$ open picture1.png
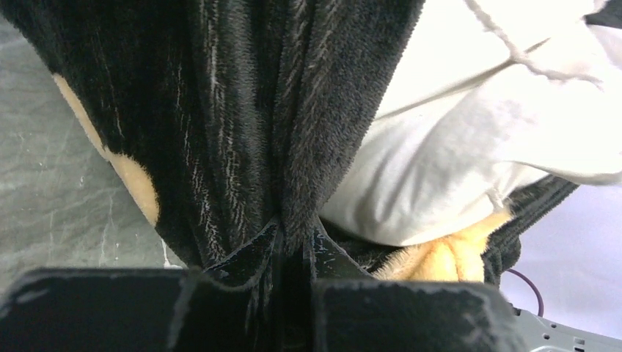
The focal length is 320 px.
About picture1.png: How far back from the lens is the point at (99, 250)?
212 millimetres
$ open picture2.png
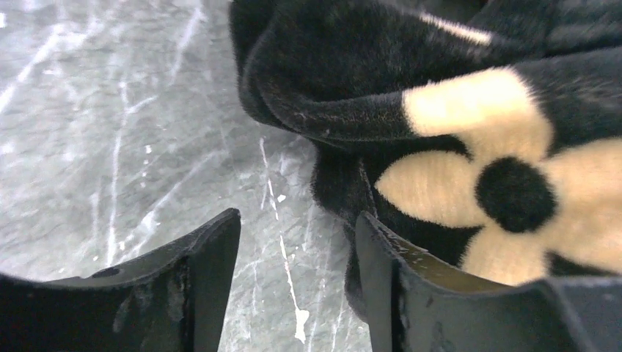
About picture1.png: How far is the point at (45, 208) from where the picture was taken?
193 millimetres
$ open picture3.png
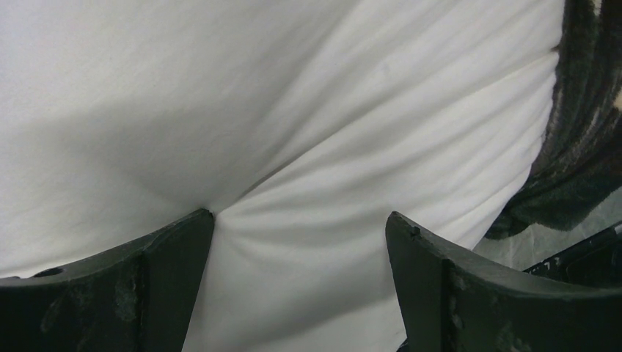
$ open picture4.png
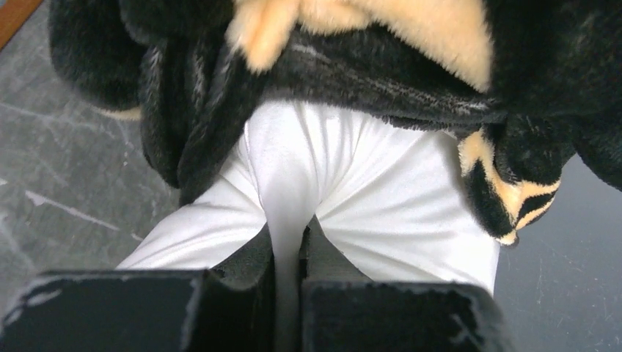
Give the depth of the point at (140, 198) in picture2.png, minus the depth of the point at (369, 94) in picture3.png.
133 millimetres
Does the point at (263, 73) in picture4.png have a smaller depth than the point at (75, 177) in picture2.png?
yes
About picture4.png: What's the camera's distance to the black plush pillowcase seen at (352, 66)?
94 millimetres
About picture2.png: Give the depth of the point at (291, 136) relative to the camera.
326 millimetres
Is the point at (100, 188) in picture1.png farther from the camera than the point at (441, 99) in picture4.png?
yes
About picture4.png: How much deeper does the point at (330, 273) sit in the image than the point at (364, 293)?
43 millimetres
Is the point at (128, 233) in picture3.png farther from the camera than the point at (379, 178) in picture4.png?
no
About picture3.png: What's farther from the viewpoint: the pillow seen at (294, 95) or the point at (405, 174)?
the point at (405, 174)
